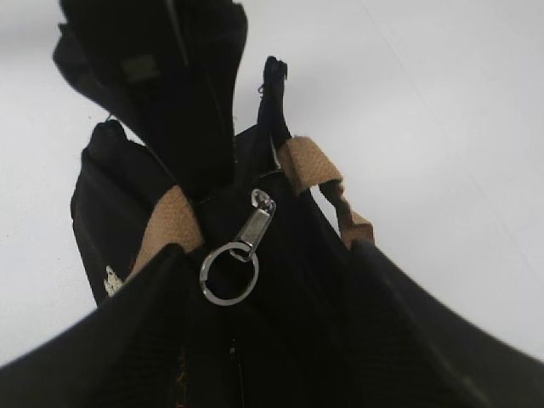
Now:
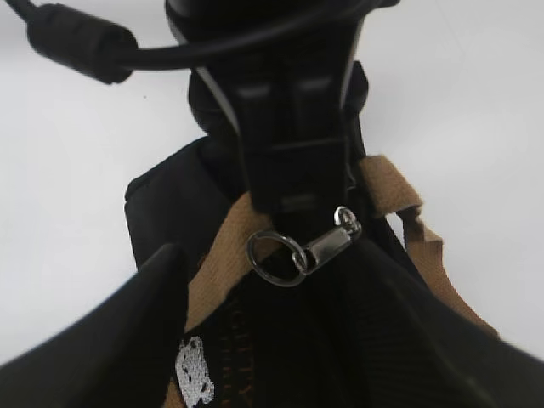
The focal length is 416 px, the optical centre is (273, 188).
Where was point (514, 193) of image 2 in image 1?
[464, 179]
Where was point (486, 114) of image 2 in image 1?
[431, 108]
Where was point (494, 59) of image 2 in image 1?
[434, 56]
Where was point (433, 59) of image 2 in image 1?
[376, 61]
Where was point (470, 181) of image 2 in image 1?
[421, 172]
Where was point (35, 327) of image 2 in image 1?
[3, 350]
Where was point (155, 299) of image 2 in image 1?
on the gripper
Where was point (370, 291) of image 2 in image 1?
on the gripper
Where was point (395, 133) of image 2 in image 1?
[346, 132]
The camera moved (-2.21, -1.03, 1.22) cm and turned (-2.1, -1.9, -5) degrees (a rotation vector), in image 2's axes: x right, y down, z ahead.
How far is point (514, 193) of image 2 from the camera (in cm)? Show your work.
Same point in image 1: (464, 179)
Lens distortion: small
Without the rotation = (464, 179) rotated by (2.1, 1.9, 5) degrees = (482, 181)
Disparity in x = 482 - 514 = -32 px
Pixels from centre = 482 - 273 = 209 px
Depth = (focal length * move right - pixels from centre * move ahead) / disparity = (416 * (-2.21) - 209 * 1.22) / (-32) = (-919.36 - 254.98) / (-32) = -1174.34 / (-32) = 36.7 cm
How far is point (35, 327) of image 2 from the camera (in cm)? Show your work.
Same point in image 1: (3, 350)
Lens distortion: small
Without the rotation = (3, 350) rotated by (2.1, 1.9, 5) degrees = (13, 307)
Disparity in x = 13 - 35 = -22 px
Pixels from centre = 13 - 273 = -260 px
Depth = (focal length * move right - pixels from centre * move ahead) / disparity = (416 * (-2.21) - (-260) * 1.22) / (-22) = (-919.36 - (-317.2)) / (-22) = -602.16 / (-22) = 27.4 cm
